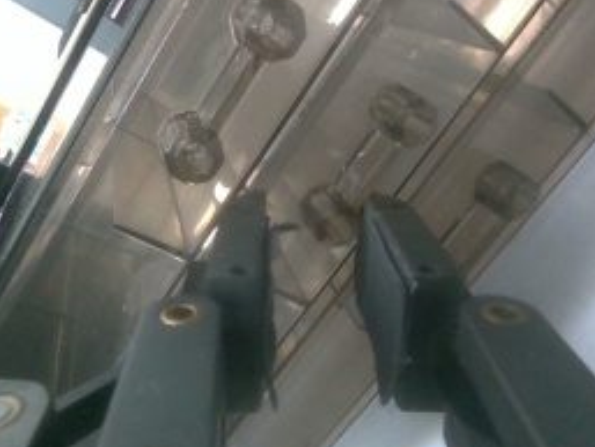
Q1. how much behind the point at (447, 380) is the point at (519, 181)
Report lengths in cm.
A1. About 4.3 centimeters

Q2. Depth reading at the point at (385, 56), in cm?
A2. About 9.8 centimeters

Q3. I'd like the distance from the camera to the point at (172, 100). Report lengths in cm.
A3. About 8.9 centimeters

Q4. what is distance of the point at (364, 15) to the camera
Report lengths in cm.
A4. About 9.3 centimeters

Q5. how far away is the point at (473, 5) from the point at (519, 181)
Report lengths in cm.
A5. About 4.0 centimeters

Q6. What distance separates the point at (559, 103) from the camera, in cm?
A6. About 11.6 centimeters

Q7. How far from the camera would you say the point at (473, 5) is, in cm?
A7. About 9.6 centimeters

